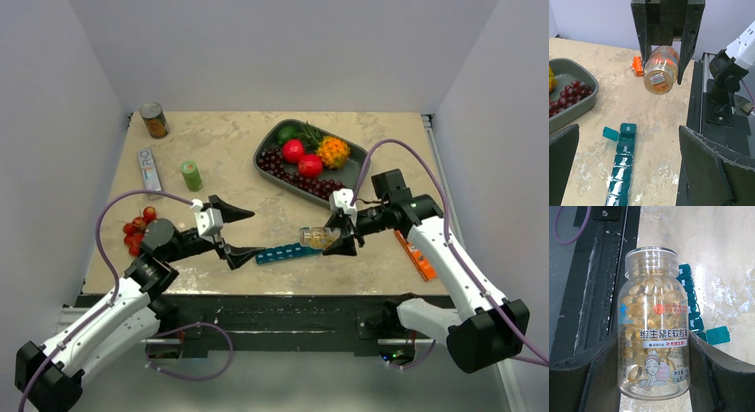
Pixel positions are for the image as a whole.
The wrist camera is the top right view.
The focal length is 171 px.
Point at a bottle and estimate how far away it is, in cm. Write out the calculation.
Pixel: (660, 70)
Edges: (643, 68), (678, 70)
Span in pixels = √((678 − 643)² + (70 − 68)²) = 35 px
Actual span ≈ 4.9 cm
Depth = focal length × actual span / span in pixels = 171 × 4.9 / 35 = 23.9 cm
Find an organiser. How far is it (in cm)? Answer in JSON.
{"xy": [620, 171], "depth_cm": 34.9}
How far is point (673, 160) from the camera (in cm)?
39.4
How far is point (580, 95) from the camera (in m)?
0.48
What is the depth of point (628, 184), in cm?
33.0
